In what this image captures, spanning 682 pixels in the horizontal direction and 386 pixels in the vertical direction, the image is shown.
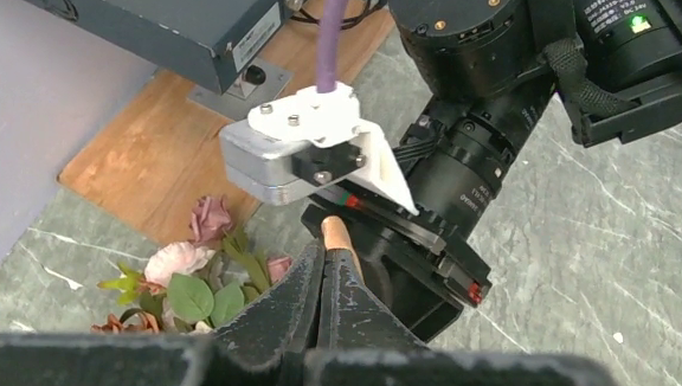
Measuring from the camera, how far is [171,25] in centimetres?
28.9

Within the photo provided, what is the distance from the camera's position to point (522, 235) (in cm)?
56.7

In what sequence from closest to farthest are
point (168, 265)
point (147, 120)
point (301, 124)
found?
point (301, 124) < point (168, 265) < point (147, 120)

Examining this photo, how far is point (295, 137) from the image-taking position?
0.190 meters

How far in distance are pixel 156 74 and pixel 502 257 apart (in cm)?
49.5

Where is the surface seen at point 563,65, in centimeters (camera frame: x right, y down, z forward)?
(10.0, -5.7, 22.8)

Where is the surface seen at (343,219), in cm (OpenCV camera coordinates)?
(0.2, 1.2, 23.4)

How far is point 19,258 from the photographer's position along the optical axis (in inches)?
22.01

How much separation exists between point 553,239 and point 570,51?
384mm

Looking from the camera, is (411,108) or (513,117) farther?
(411,108)

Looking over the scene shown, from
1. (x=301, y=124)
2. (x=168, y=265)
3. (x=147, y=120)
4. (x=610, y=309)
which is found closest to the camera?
(x=301, y=124)

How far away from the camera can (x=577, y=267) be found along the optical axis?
549 mm

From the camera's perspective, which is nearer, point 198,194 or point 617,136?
point 617,136

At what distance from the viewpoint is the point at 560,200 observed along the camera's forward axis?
588 millimetres

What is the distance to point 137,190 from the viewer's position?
1.926 ft

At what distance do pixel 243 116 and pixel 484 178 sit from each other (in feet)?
1.403

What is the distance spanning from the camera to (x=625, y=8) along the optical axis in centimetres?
24.0

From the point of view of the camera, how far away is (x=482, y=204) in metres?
0.258

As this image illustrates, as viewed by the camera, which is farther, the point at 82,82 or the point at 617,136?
the point at 82,82

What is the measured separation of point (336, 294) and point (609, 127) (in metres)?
0.200

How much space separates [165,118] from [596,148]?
534mm

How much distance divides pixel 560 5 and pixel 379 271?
13.5 centimetres

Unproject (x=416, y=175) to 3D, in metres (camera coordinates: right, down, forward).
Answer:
(0.038, -0.009, 0.254)
